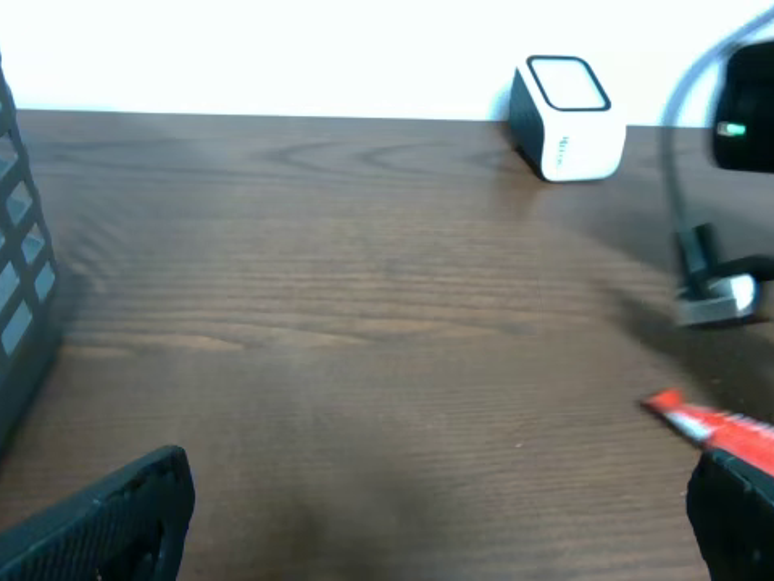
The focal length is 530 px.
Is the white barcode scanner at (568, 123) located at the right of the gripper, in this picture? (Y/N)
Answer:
Y
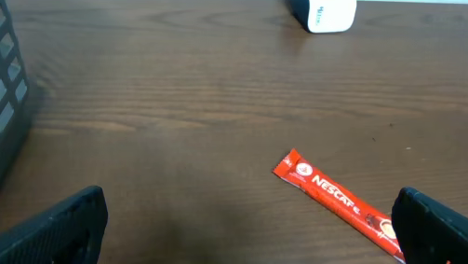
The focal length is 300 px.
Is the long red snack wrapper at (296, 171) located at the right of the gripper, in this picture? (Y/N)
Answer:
Y
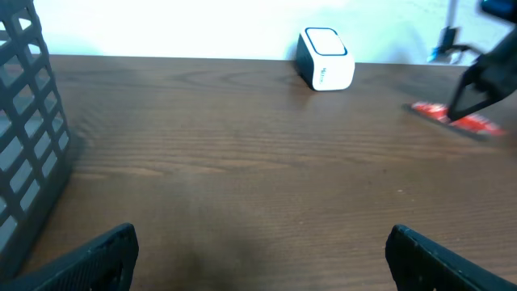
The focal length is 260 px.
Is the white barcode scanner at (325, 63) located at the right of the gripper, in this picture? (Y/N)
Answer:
Y
